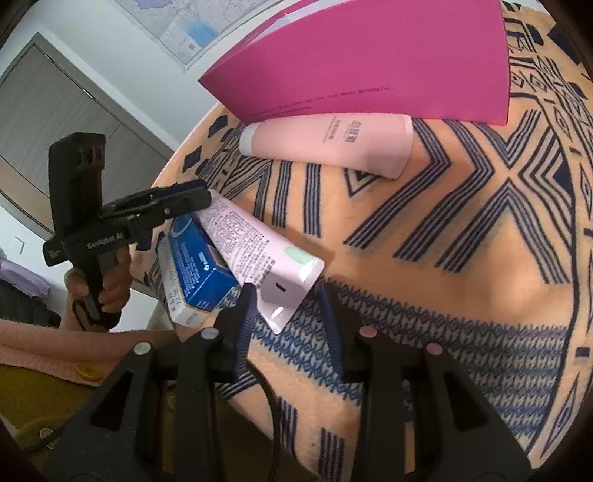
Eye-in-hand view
Could you check which is nearer to the camera, pixel (384, 138) or pixel (158, 393)? Format: JSON -> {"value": "pixel (158, 393)"}
Who is nearer to the camera, pixel (156, 284) or pixel (336, 119)? Format: JSON -> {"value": "pixel (336, 119)"}
If you stretched a string from pixel (336, 119) straight to pixel (456, 280), how long would it be? I need it in centimeters. Format: JSON -> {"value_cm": 14.2}
Determine the distance from pixel (384, 138) to pixel (443, 279). I need it in centimeters. Format: JSON -> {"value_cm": 10.1}
In terms of distance to the camera, which is greater: pixel (456, 280) or pixel (237, 200)? Format: JSON -> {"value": "pixel (237, 200)"}
Pixel (443, 279) is how far from the camera? I need it in centimeters. Format: JSON -> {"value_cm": 9.1}
Estimate the real-world distance between pixel (158, 393) and pixel (237, 200). I need it in centimeters. Format: JSON -> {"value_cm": 19.1}
